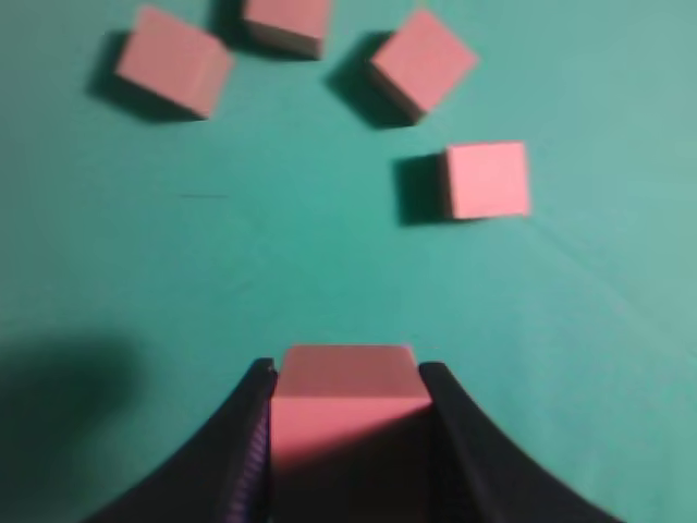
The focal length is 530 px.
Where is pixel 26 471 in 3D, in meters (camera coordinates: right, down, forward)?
(-0.150, 0.106, 0.249)

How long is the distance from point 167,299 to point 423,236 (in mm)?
122

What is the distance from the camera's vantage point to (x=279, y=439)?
0.324 ft

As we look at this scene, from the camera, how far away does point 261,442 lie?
0.097 m

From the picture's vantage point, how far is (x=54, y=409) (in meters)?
0.248

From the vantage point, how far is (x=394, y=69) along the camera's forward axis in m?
0.217

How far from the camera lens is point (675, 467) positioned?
266 millimetres

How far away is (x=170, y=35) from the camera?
0.691 feet

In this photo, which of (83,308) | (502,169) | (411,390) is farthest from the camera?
(83,308)

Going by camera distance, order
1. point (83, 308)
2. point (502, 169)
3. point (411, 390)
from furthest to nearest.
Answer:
point (83, 308)
point (502, 169)
point (411, 390)

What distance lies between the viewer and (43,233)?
0.242m

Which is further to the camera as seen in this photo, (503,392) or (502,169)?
(503,392)

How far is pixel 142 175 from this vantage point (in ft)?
0.799

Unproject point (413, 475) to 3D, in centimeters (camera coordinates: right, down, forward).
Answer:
(1.2, 4.3, 10.0)

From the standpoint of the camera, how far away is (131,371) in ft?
0.813

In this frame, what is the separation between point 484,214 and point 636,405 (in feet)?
0.432

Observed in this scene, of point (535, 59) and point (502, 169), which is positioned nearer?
point (502, 169)

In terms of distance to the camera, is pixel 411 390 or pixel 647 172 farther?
pixel 647 172

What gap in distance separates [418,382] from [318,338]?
0.147 meters

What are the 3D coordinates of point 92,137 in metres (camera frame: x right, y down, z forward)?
(-0.116, -0.047, 0.241)

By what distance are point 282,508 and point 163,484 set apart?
0.034 m

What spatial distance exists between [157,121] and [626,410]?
0.262 m

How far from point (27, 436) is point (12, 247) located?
0.286 feet
